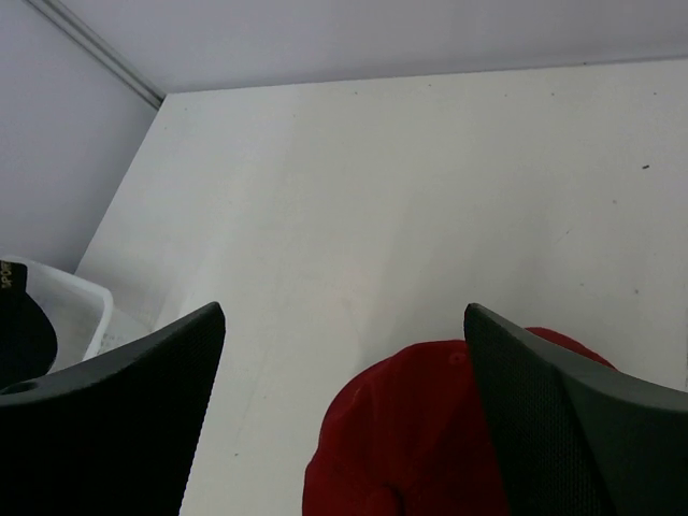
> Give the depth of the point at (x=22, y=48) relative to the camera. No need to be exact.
681 millimeters
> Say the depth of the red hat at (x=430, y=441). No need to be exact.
165 millimeters
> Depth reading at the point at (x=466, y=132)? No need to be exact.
506 millimeters
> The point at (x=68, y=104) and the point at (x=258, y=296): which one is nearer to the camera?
the point at (x=258, y=296)
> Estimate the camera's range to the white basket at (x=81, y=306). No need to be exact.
649 millimeters
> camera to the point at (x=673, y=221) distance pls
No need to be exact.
375 millimeters
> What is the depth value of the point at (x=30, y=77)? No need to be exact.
697 millimeters
